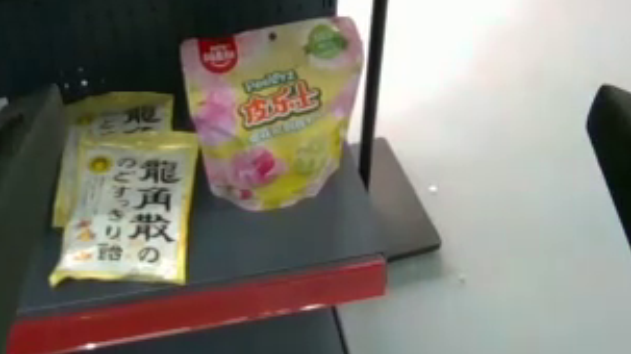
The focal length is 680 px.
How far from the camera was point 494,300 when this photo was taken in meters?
1.373

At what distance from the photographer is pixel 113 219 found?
701mm

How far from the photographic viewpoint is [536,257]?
1.446m

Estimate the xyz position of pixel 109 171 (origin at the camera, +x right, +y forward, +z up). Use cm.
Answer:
(-22.5, 74.2, 0.5)

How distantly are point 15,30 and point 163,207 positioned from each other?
0.913ft

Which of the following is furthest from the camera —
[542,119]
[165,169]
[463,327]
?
[542,119]

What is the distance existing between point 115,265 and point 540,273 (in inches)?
39.27

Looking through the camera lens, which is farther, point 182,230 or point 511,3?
point 511,3

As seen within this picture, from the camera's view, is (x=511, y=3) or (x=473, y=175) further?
(x=511, y=3)

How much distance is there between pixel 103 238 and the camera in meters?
0.685

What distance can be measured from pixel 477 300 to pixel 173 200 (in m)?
0.823

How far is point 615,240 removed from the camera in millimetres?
1481

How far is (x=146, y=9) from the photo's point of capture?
2.610 ft

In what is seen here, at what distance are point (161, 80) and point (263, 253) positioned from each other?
296 mm

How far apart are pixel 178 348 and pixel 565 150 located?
3.383 feet

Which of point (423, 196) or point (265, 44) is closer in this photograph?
point (265, 44)

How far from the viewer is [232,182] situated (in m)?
0.723

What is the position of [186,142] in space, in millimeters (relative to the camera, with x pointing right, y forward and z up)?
(-148, 784, 38)

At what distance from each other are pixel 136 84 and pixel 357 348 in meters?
0.674

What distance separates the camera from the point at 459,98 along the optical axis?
1.718m

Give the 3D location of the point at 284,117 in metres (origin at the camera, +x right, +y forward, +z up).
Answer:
(-0.030, 0.676, 0.058)

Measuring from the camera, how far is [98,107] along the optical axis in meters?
0.825

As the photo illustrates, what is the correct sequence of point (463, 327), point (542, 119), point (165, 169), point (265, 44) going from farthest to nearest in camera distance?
point (542, 119) > point (463, 327) > point (165, 169) > point (265, 44)
